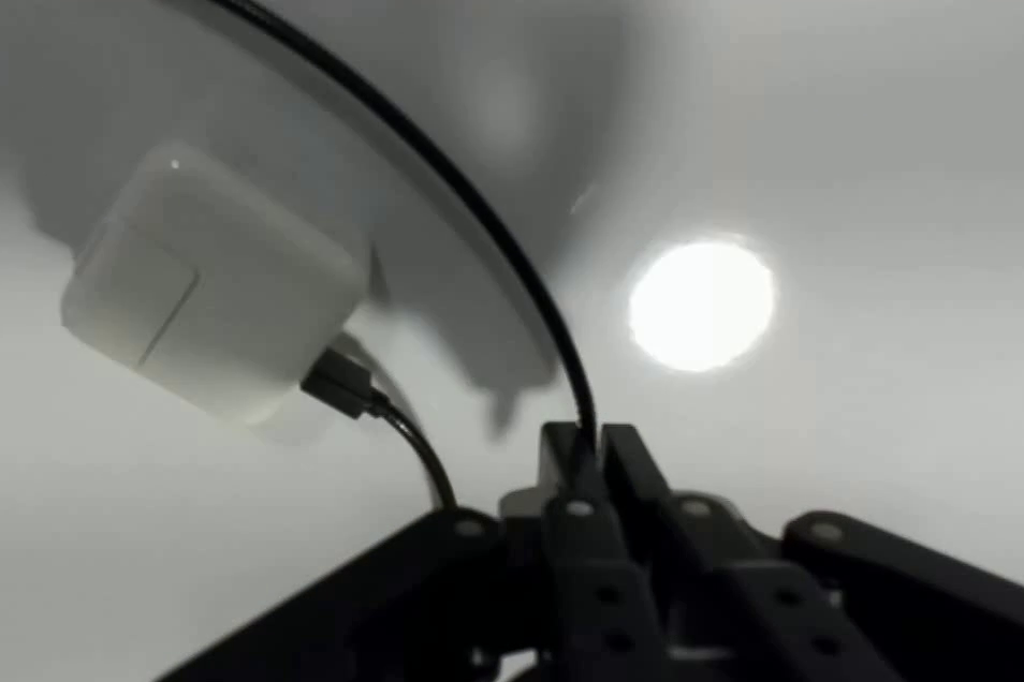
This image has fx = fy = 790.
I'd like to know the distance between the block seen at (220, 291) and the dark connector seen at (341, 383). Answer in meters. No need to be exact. I get 0.04 m.
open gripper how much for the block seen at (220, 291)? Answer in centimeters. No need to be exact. It's about 4 cm across.
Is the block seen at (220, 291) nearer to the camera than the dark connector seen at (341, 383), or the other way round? Closer: the block
